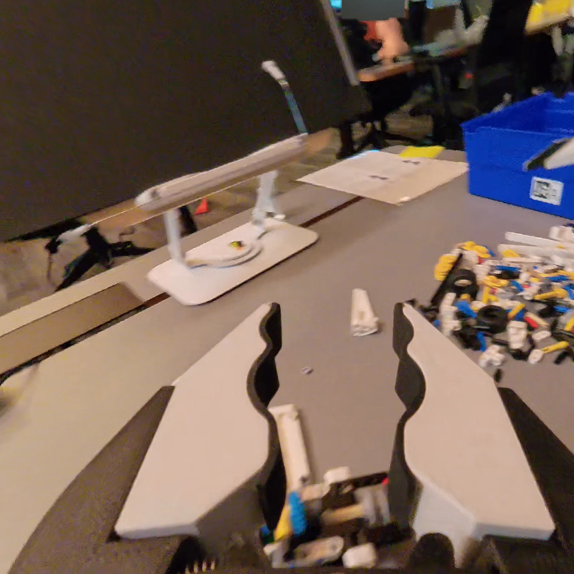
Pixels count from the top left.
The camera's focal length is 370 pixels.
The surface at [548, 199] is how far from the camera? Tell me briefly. About 19.1 inches.
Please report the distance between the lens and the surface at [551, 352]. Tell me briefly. It's 11.4 inches away.
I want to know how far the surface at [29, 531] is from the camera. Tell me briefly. Close to 11.0 inches.
